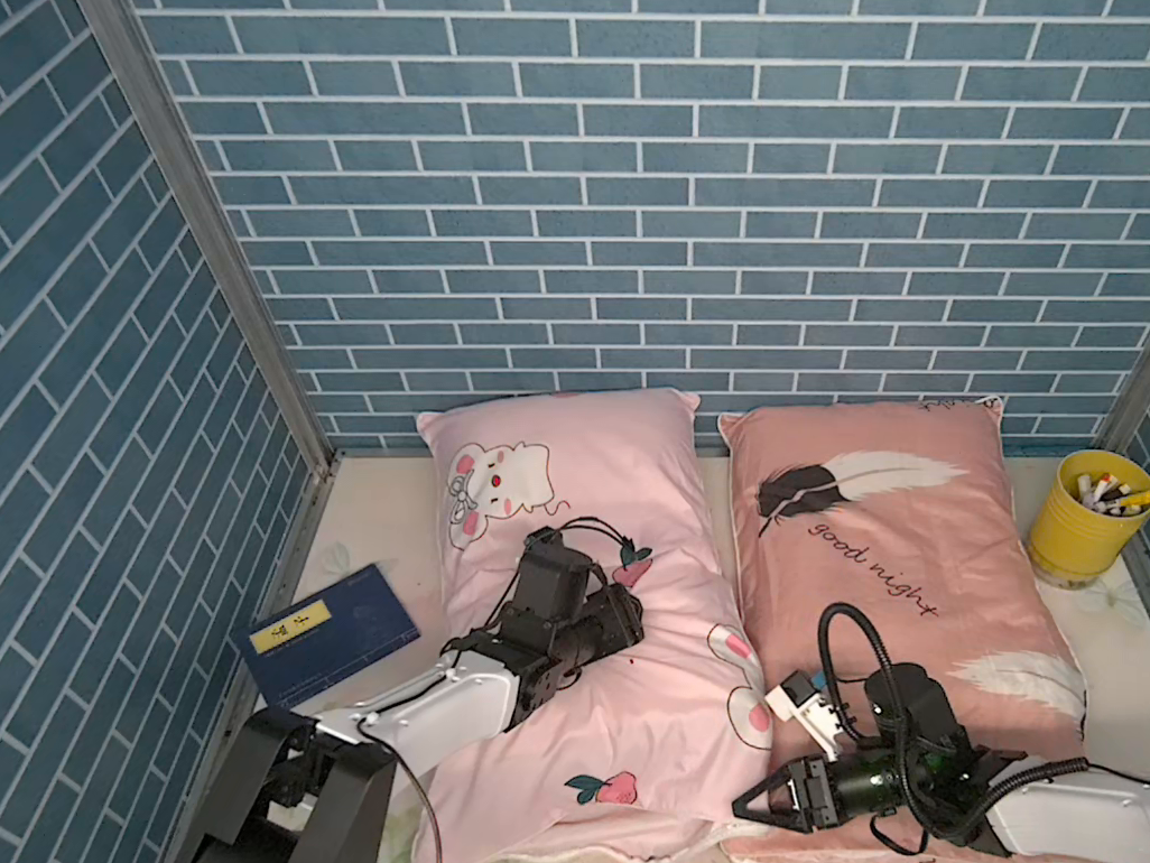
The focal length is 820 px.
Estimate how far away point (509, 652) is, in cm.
68.4
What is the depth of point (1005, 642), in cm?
93.8
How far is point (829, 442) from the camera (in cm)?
117.3
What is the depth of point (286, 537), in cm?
119.0
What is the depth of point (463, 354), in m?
1.135
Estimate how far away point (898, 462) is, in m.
1.115
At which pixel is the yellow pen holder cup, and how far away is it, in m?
(1092, 508), 0.994 m
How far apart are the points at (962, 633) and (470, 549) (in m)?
0.578
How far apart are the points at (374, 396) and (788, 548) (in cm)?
63.4
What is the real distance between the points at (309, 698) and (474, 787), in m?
0.288
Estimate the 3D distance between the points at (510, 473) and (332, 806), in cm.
61.2
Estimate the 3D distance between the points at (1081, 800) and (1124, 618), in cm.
58.0
